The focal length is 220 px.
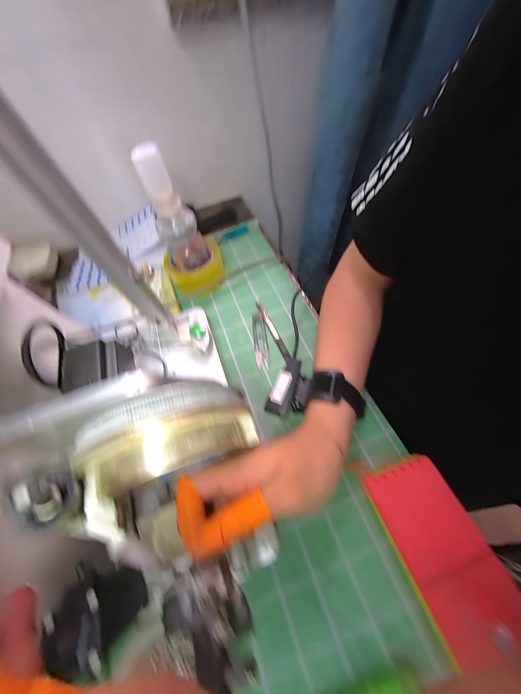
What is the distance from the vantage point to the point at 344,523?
0.835ft

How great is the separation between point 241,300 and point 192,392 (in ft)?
0.963

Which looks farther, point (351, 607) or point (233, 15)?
point (233, 15)

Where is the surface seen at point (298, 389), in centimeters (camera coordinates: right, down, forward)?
(4.3, 4.9, 25.2)

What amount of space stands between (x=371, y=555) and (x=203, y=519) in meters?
0.207

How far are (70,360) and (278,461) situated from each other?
24.1 cm

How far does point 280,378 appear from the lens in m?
0.261

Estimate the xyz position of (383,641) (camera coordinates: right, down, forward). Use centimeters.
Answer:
(11.8, 28.4, 21.3)

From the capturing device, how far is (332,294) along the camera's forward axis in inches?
10.81

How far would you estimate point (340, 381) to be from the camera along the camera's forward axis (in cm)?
22.3

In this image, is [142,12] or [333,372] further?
[142,12]

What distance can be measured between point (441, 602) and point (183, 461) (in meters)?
0.278

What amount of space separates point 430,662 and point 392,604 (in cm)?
4.1

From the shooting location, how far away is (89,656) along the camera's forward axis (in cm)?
14.6

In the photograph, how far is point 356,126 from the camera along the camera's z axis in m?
0.400

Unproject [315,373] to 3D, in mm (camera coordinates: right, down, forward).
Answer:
(60, 29, 241)

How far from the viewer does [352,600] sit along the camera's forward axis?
22.9 centimetres

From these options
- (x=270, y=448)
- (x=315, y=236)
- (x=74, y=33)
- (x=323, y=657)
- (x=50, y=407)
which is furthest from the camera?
(x=315, y=236)

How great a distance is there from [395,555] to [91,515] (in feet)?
0.983

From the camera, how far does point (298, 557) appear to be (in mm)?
244

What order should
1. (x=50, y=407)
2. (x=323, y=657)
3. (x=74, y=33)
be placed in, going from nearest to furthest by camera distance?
(x=50, y=407) → (x=323, y=657) → (x=74, y=33)

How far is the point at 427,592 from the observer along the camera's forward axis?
20.9cm

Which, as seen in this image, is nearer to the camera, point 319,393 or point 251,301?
point 319,393
